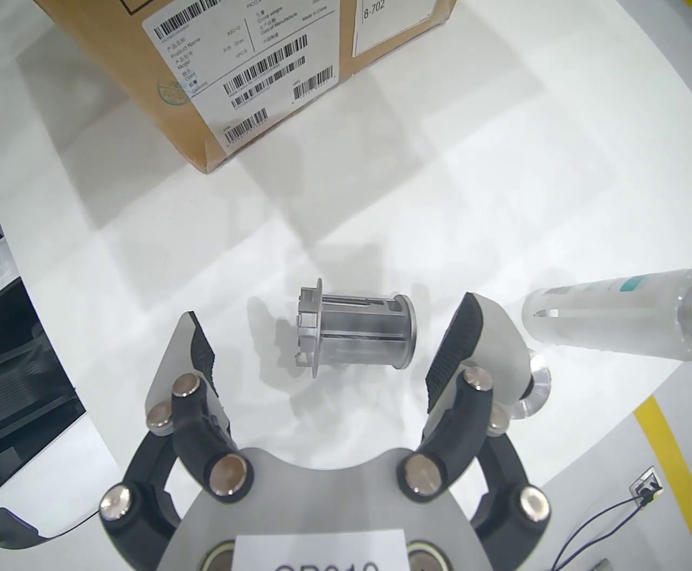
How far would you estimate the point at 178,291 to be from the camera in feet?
0.640

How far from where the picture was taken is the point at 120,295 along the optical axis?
0.634 feet

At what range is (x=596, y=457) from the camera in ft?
2.327

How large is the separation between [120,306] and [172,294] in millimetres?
42

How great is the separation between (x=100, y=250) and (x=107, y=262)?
0.037ft

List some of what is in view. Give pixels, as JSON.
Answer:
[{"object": "clear bottle", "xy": [611, 319]}, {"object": "white table", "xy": [487, 179]}, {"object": "small grey metal cylinder", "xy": [356, 339]}]

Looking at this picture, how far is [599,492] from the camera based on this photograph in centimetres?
70.4

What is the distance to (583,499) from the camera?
2.296 ft

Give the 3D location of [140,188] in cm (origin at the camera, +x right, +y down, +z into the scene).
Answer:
(-15.6, -7.6, 19.6)

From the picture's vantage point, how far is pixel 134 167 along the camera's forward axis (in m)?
0.196

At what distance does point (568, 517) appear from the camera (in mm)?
694

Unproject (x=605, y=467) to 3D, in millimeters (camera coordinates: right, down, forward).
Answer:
(797, 540, 709)

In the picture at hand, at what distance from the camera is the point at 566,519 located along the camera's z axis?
69.3 centimetres
